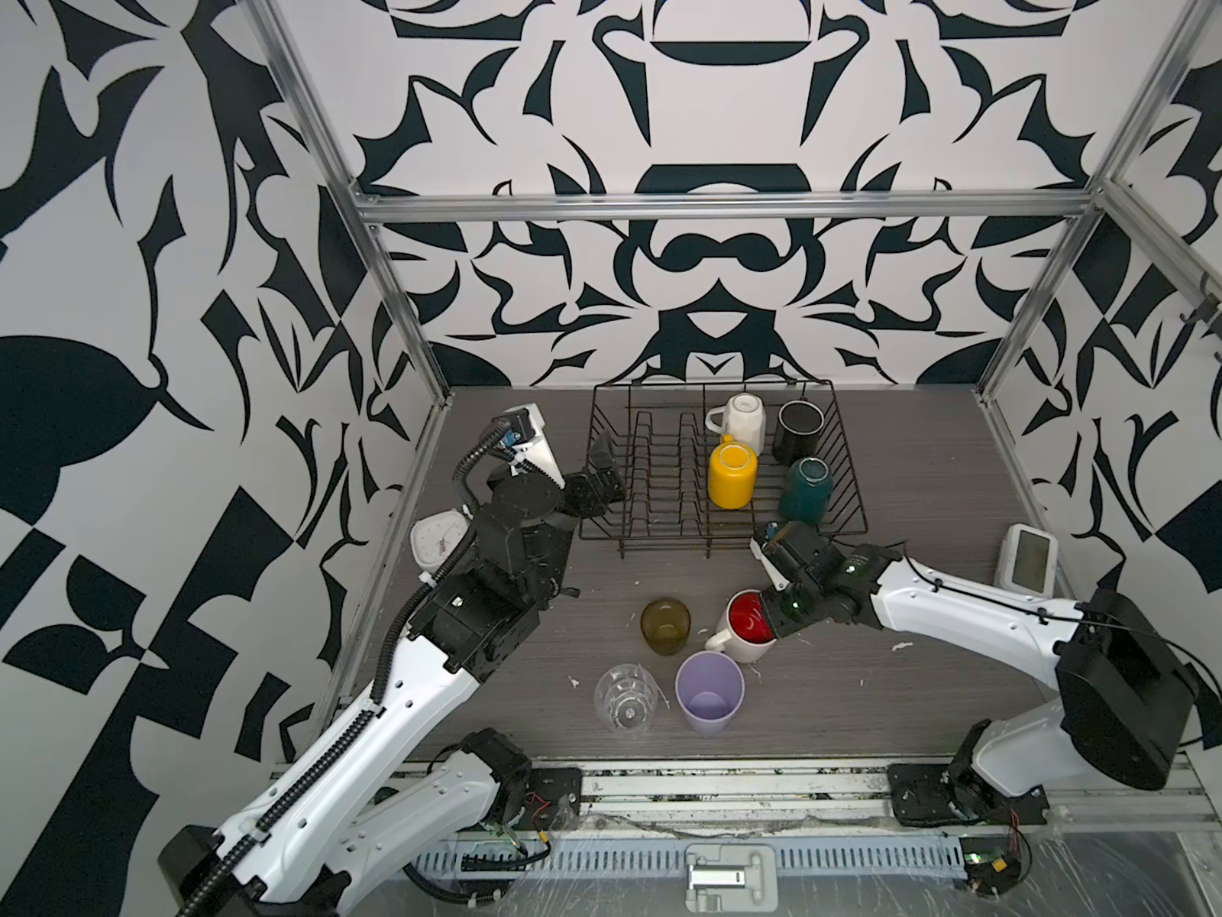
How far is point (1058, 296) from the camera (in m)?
1.069
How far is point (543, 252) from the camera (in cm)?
101.6
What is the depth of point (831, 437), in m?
1.051
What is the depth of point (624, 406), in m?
1.112
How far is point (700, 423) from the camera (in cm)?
111.3
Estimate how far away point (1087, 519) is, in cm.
96.6
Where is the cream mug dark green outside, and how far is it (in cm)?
(809, 479), 92.1 cm
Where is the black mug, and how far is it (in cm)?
(800, 423), 101.8 cm
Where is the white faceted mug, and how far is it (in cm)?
(744, 414), 101.2 cm
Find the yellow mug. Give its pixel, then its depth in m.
(733, 464), 0.958 m
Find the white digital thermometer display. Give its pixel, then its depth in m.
(1021, 555), 0.933 m
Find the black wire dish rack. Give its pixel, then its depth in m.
(727, 459), 0.960 m
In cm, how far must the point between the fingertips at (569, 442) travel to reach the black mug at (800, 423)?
47.0
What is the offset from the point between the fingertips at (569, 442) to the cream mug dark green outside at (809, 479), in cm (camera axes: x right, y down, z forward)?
33.4, 5.7, 22.7
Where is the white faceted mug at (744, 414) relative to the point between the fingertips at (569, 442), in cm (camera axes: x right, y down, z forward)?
23.9, -5.1, 31.9
